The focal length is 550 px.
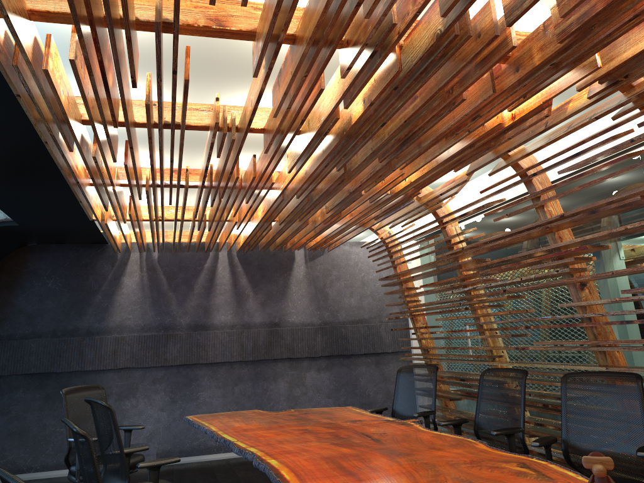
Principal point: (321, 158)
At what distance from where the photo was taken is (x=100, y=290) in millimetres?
8081

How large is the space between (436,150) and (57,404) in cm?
642

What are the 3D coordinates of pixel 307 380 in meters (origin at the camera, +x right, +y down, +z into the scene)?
(-0.22, 3.40, 8.44)

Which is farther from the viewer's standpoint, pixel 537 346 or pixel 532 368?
pixel 532 368

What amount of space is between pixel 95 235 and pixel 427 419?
4898 millimetres

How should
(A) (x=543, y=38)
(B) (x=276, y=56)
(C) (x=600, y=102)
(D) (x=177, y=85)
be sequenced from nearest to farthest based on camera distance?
(B) (x=276, y=56) → (A) (x=543, y=38) → (D) (x=177, y=85) → (C) (x=600, y=102)

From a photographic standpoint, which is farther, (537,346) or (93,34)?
(537,346)

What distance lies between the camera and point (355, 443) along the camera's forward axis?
4.02 meters

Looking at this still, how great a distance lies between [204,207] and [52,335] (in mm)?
3787

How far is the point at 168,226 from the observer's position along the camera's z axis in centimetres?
971

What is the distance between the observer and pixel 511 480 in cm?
282

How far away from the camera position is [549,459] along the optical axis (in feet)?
12.4

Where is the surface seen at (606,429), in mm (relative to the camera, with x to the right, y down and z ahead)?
(1948, 1856, 3776)

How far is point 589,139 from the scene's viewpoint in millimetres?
3762

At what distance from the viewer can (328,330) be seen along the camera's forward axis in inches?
344

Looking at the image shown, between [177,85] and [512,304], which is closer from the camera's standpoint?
[177,85]

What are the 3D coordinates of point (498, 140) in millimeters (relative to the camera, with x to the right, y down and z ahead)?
(1380, -142, 4314)

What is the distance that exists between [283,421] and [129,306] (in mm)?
3778

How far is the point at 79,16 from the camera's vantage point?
2.39m

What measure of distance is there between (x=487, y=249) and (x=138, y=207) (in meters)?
3.70

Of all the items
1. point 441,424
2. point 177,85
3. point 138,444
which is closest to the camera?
point 177,85

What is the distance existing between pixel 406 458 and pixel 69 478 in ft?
11.6

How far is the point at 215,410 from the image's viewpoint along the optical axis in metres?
7.98
